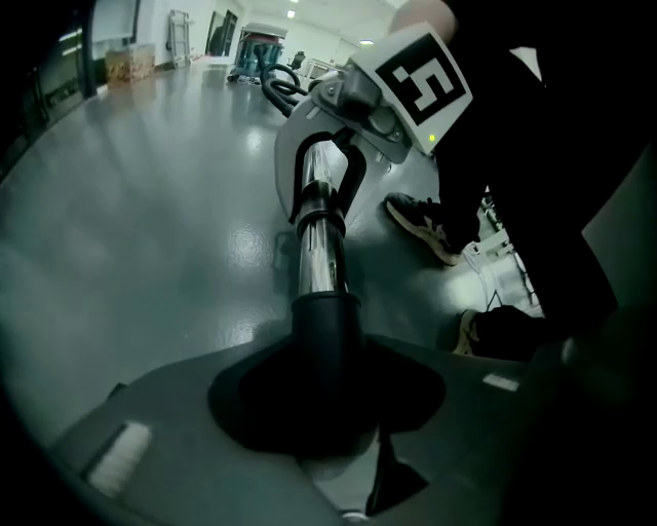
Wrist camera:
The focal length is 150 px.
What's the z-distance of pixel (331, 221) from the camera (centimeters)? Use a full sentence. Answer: From the lens, pixel (331, 221) is about 13.4cm away.
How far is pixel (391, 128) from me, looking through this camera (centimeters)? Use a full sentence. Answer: Measured from the camera, pixel (391, 128) is 10.9cm away.
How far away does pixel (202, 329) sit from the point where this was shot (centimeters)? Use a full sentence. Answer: The distance between the lens and pixel (202, 329) is 14.2cm.
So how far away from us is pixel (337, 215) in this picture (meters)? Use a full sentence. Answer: Pixel (337, 215) appears at a camera distance of 0.138m.
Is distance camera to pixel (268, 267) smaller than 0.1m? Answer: no
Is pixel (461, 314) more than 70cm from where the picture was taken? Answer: no
